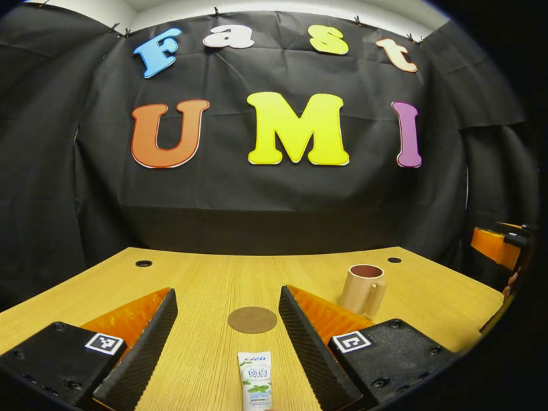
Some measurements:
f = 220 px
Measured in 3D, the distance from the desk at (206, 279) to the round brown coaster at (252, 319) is two hundred five millimetres.
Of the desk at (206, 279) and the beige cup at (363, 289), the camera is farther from the desk.
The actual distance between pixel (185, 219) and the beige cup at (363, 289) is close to five hundred fifty-one millimetres.
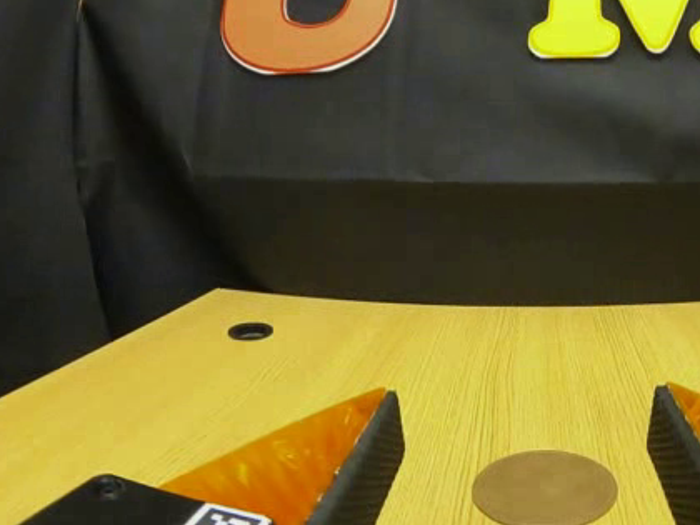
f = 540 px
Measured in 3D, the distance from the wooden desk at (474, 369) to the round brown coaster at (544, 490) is one hundred ninety-eight millimetres.
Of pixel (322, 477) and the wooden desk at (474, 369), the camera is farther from the wooden desk at (474, 369).
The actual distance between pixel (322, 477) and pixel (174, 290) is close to six hundred eighty-eight millimetres.
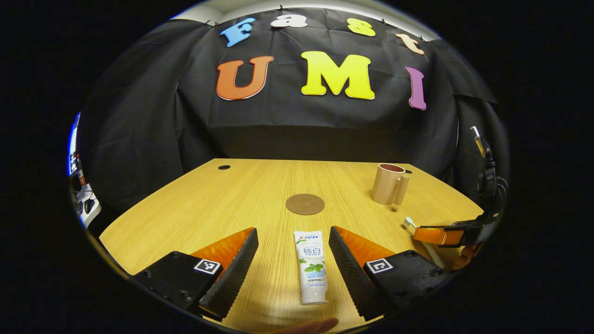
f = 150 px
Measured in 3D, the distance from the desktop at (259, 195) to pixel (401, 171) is three hundred sixty-four millimetres.
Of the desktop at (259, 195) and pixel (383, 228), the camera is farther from the desktop at (259, 195).
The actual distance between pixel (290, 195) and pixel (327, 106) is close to four hundred seventy-one millimetres.
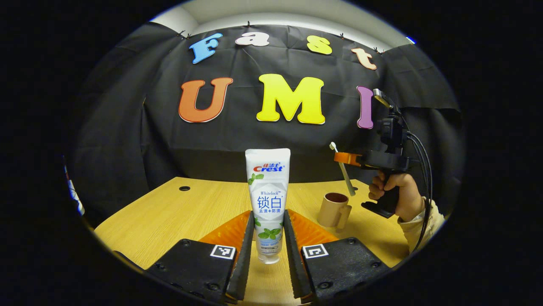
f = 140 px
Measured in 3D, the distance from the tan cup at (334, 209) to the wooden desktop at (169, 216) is four hundred sixty-five millimetres.
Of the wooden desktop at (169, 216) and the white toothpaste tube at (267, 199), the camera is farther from the wooden desktop.
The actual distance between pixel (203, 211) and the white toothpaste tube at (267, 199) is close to three hundred fifty-nine millimetres.
